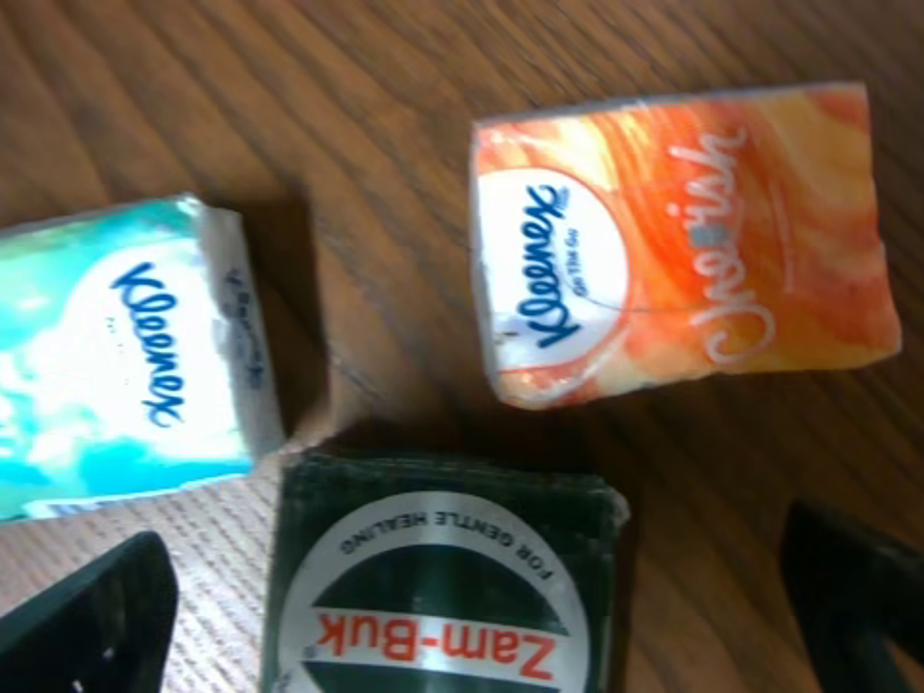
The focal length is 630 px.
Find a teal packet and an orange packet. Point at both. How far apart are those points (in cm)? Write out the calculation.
Teal packet: pixel (64, 387), depth ~ 10.9 cm
Orange packet: pixel (680, 262), depth ~ 11.0 cm
Offset across the image ~ 11.0 cm
Depth offset = 11.0 - 10.9 = 0.1 cm
Straight-line distance = sqrt(offset across the image**2 + depth offset**2) = sqrt(11.0**2 + 0.1**2) = 11.0 cm
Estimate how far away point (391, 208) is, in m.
0.141
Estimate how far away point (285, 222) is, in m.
0.142
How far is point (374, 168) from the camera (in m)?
0.142
